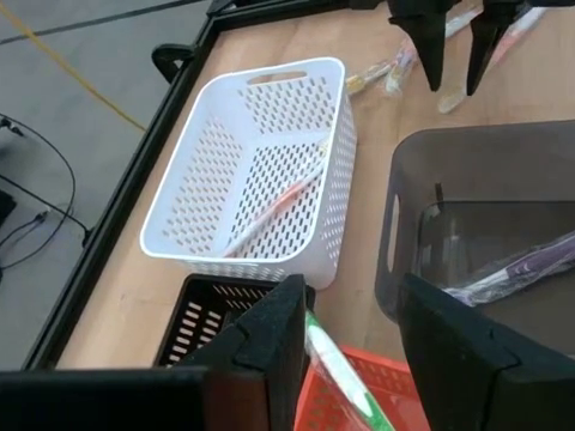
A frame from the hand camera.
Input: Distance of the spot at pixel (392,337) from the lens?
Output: 281mm.
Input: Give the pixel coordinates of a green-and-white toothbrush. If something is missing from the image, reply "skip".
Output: (336,362)
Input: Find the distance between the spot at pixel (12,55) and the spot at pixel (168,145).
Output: 3680mm.
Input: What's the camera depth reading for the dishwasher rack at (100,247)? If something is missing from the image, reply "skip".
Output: skip
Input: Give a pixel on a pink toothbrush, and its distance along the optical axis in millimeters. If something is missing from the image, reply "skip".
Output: (274,208), 369mm
